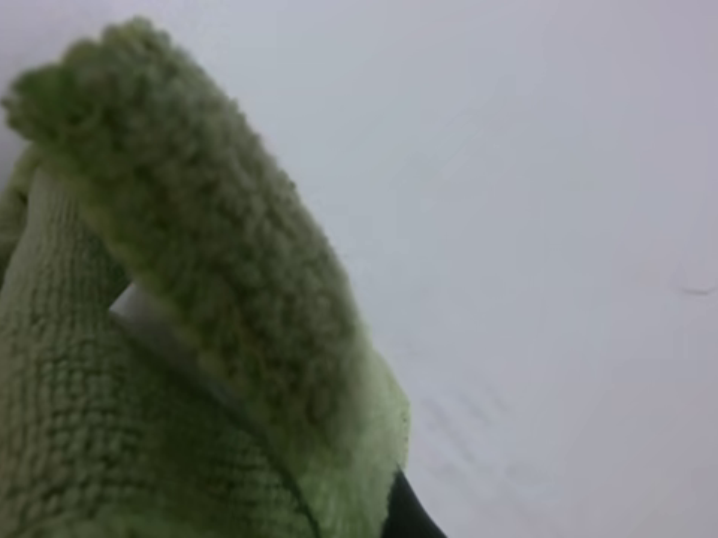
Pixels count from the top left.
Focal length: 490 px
[INFO] pixel (365,129) depth value: 19.7 cm
[INFO] pixel (362,29) depth value: 17.3 cm
[INFO] camera-nearest of pixel (280,453) and pixel (488,280): Pixel (280,453)
